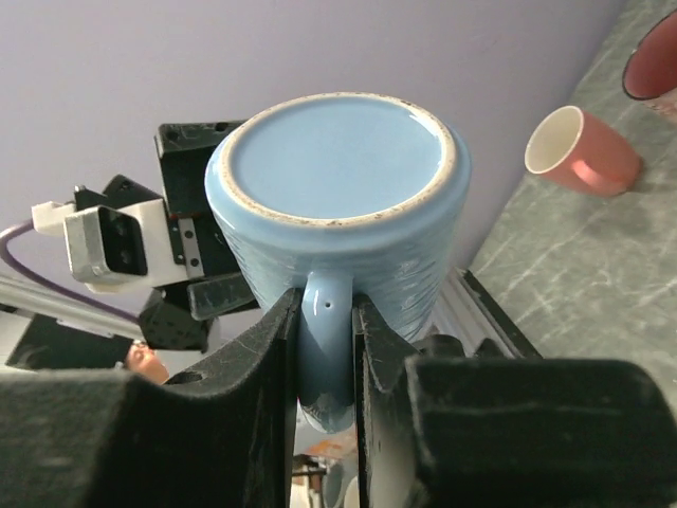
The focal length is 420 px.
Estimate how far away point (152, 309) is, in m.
0.38
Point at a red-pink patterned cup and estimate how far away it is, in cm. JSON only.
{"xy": [650, 74], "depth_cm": 38.0}
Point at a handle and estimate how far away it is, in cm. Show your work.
Location: (325, 328)
Edges: (323, 271), (326, 432)
Apparent size = √((326 - 323)² + (432 - 271)²) = 161 px
True size ≈ 5.1 cm
Depth = focal length × true size / apparent size = 420 × 5.1 / 161 = 13.3 cm
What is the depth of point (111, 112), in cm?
60.9
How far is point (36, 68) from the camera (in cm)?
57.7
